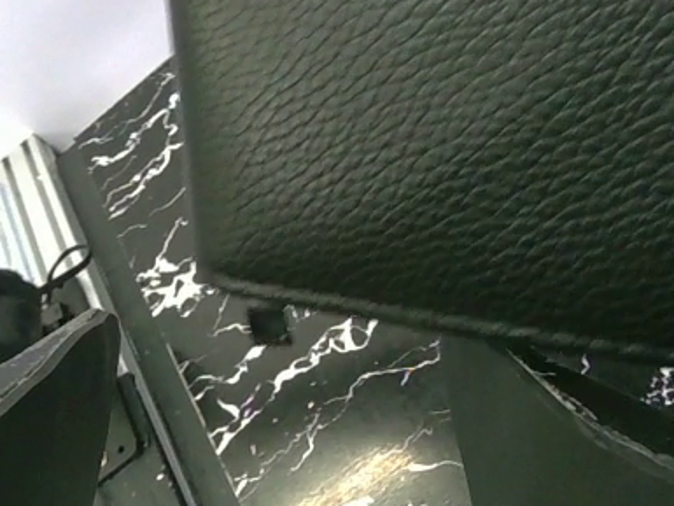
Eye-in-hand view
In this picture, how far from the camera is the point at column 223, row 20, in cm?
10.6 centimeters, roughly.

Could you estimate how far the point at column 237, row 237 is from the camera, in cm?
Maybe 11.4 centimeters.

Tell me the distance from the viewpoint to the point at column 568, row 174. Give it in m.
Its depth is about 0.093 meters.

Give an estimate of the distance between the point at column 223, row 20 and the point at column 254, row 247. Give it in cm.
Somewhere around 3.7 centimeters.

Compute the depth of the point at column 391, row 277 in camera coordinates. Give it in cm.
Close to 10.7 centimeters.

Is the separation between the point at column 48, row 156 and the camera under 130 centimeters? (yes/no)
yes

